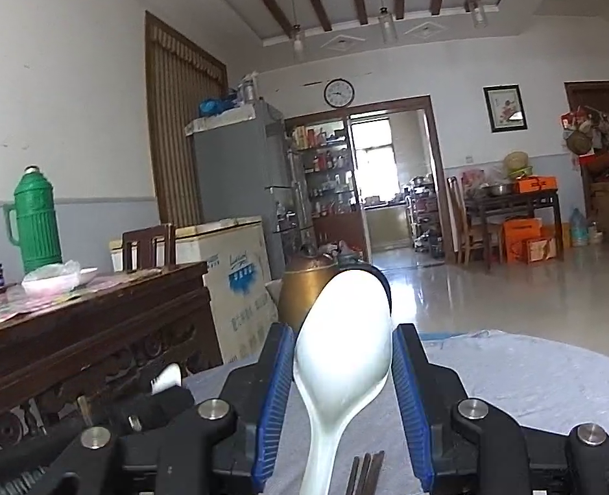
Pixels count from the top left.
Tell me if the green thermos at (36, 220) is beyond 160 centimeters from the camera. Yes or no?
No.
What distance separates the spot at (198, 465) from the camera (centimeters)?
Approximately 6.3 centimeters.
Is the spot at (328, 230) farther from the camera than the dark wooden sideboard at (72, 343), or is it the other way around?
The spot at (328, 230).
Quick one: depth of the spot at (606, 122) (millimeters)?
Approximately 3872 millimeters.
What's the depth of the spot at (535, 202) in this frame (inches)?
Approximately 142.1 inches.
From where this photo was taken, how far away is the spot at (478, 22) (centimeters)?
Approximately 272.0 centimeters.
